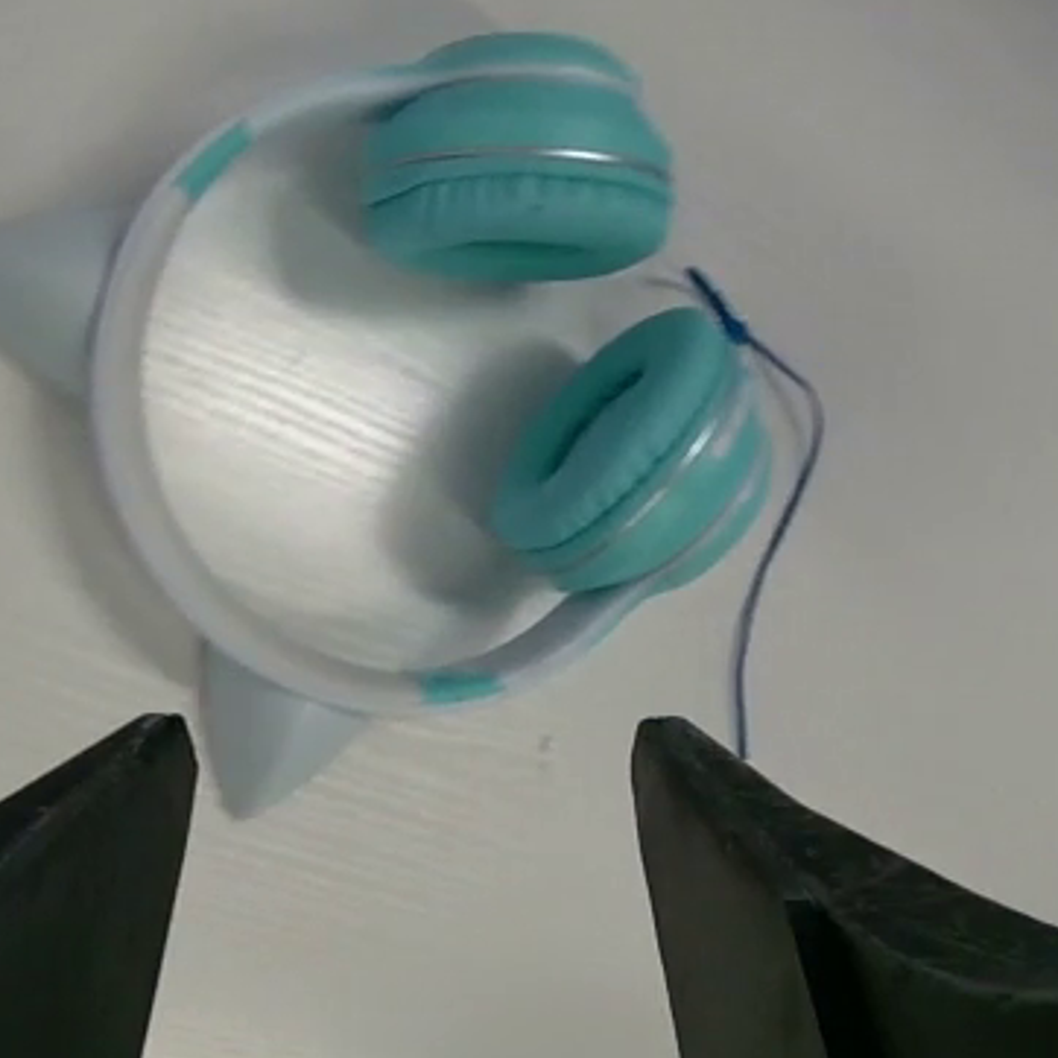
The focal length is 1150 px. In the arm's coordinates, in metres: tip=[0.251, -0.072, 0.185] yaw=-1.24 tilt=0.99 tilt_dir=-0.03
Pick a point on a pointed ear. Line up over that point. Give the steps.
Pointed ear: at (24, 276)
Where the gripper would land: (114, 682)
Offset right in the picture ≈ -0.024 m
Offset up in the picture ≈ 0.106 m
Picture right, in the arm's axes = (cos(yaw), sin(yaw)) = (cos(-1.24), sin(-1.24)) = (0.325, -0.946)
Picture up, in the arm's axes = (-sin(yaw), cos(yaw)) = (0.946, 0.325)
Move = offset right * picture right + offset up * picture up = -0.024 * (0.325, -0.946) + 0.106 * (0.946, 0.325) = (0.092, 0.057) m
Goal = tip + move = (0.251, -0.072) + (0.092, 0.057) = (0.343, -0.015) m
Length of the move = sqrt(0.092^2 + 0.057^2) = 0.108 m
Lined up before moving (within 0.02 m)? 0.108 >= 0.02, so no
